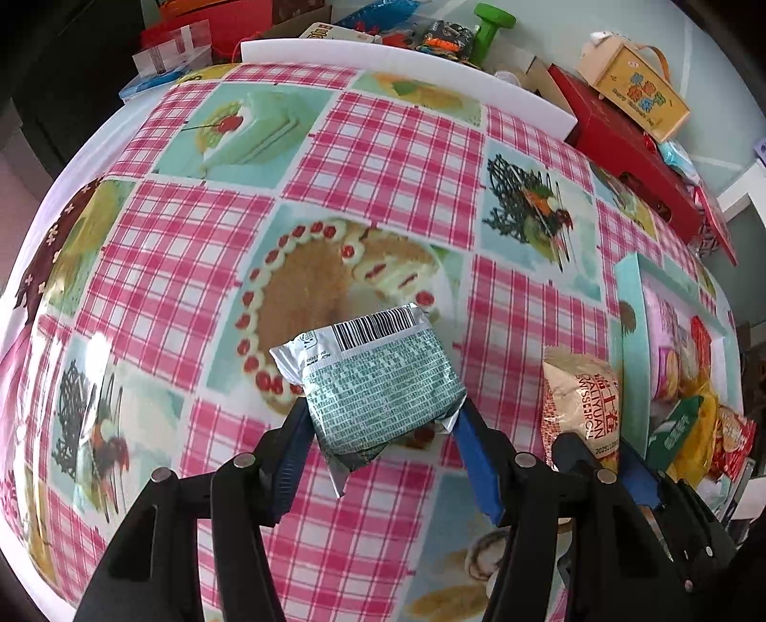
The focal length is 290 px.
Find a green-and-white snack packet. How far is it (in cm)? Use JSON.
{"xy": [376, 376], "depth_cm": 10.7}
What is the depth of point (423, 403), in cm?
10.6
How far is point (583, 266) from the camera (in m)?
0.190
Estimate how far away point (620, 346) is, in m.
0.174
